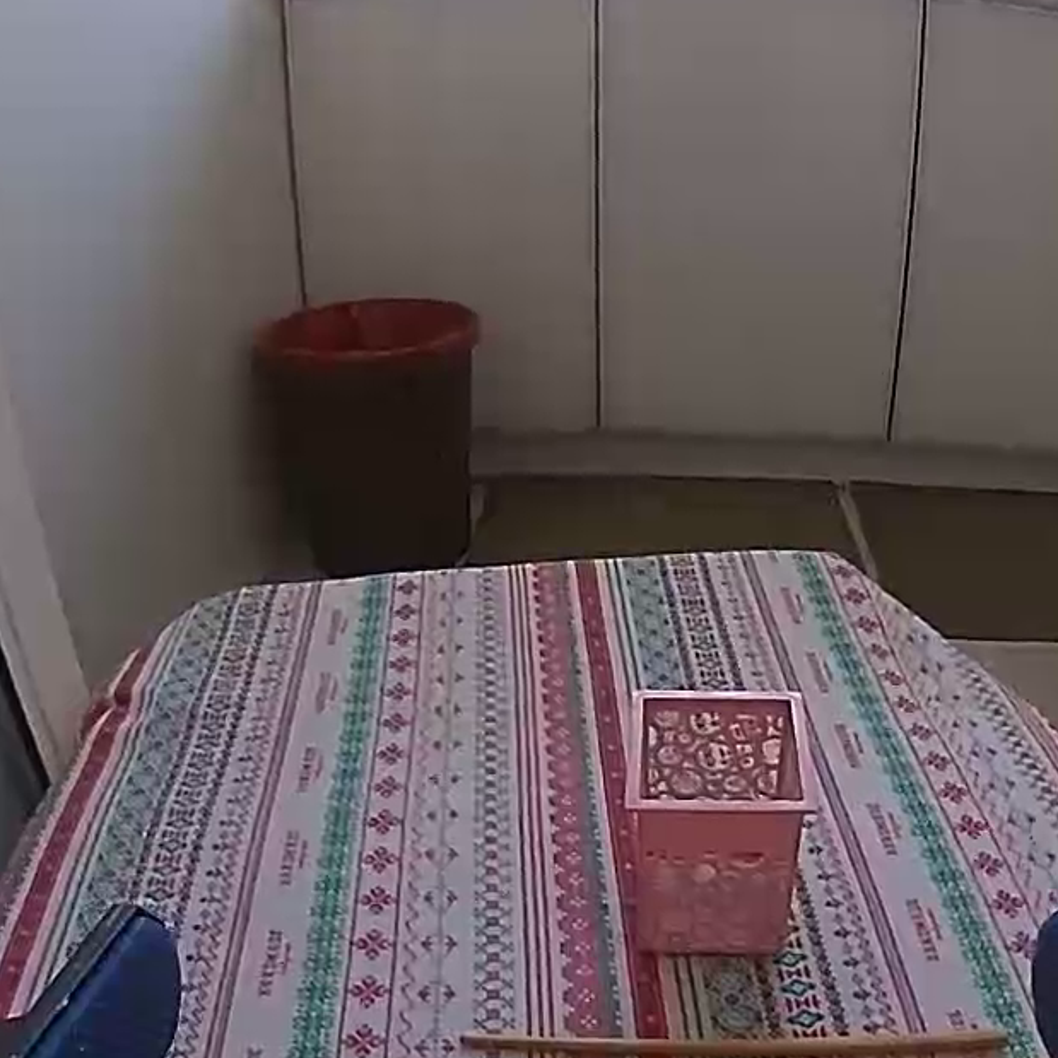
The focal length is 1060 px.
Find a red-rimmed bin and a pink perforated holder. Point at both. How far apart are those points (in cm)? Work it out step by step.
Red-rimmed bin: at (370, 383), depth ≈ 111.8 cm
Pink perforated holder: at (720, 752), depth ≈ 49.0 cm
Difference across the image ≈ 45.3 cm
Depth difference = 111.8 - 49.0 = 62.8 cm
Total distance = √(difference across the image² + depth difference²) = √(45.3² + 62.8²) = 77.4 cm
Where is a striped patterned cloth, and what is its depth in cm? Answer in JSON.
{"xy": [359, 792], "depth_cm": 57.1}
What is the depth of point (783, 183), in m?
1.242
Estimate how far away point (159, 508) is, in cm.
96.1
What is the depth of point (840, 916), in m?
0.495
